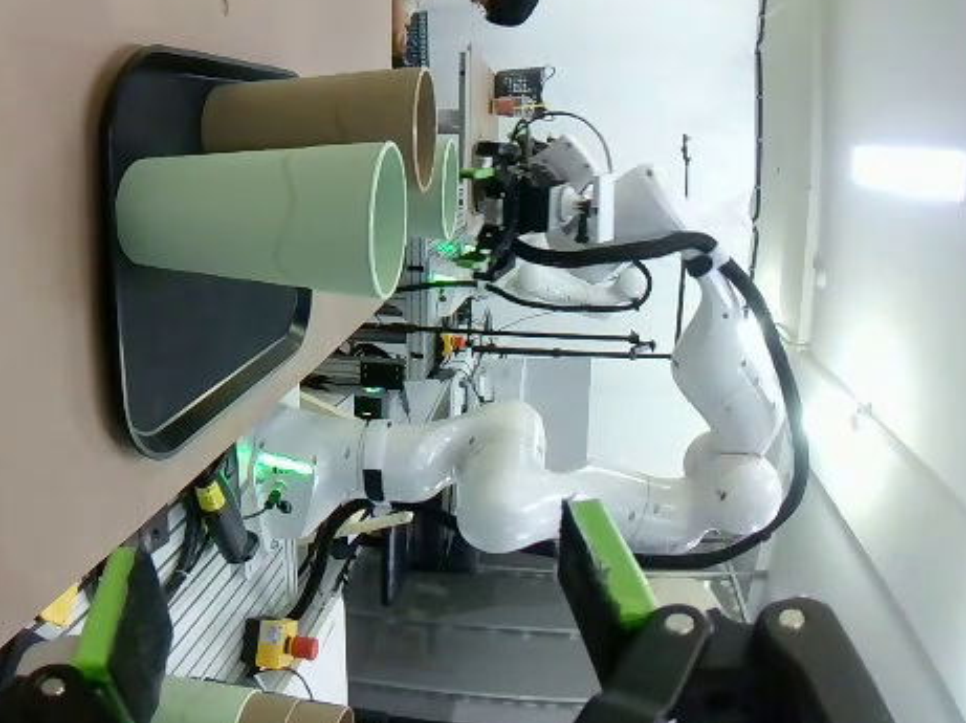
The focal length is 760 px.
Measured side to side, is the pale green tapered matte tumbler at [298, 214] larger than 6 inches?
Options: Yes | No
No
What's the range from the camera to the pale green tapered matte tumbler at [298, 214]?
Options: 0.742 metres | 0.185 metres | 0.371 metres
0.371 metres
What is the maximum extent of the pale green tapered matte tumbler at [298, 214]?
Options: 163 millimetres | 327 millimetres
163 millimetres
